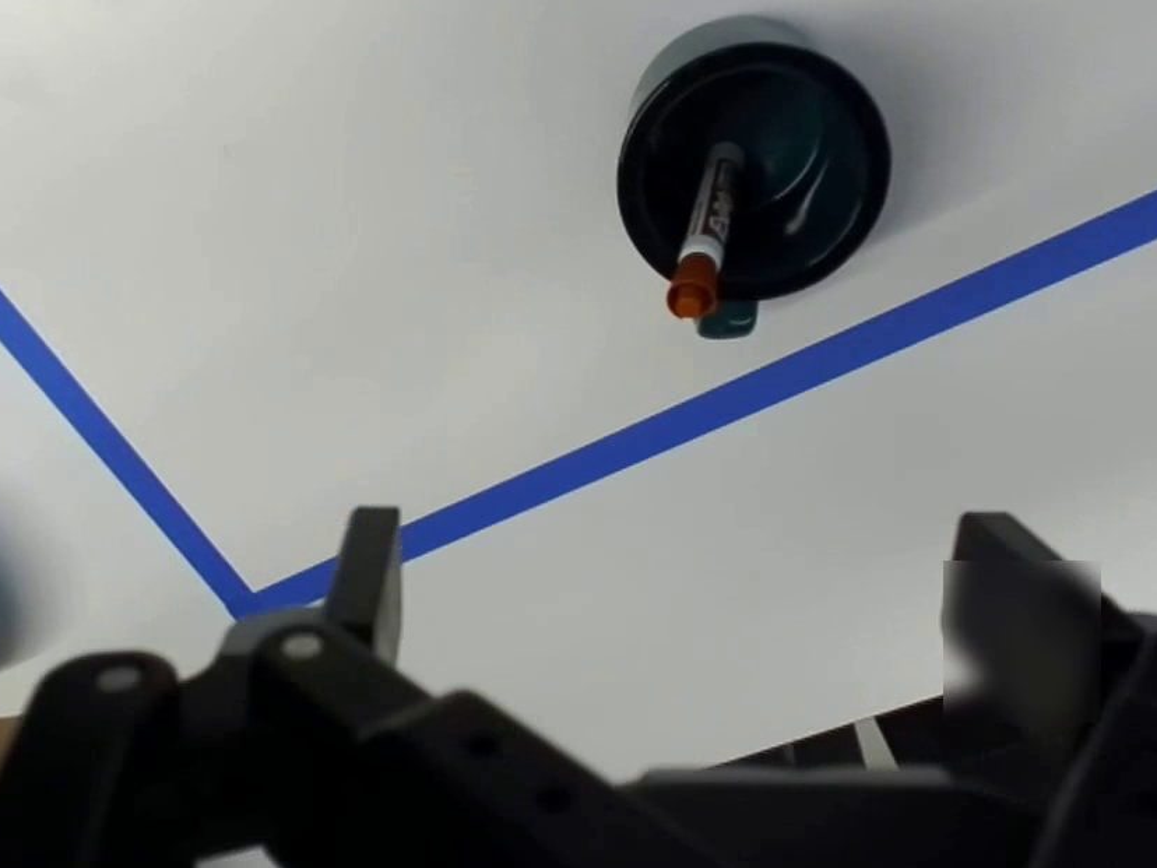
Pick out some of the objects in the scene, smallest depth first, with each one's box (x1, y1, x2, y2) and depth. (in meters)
- orange marker: [667, 143, 745, 320], 0.387 m
- dark green mug: [618, 15, 890, 337], 0.462 m

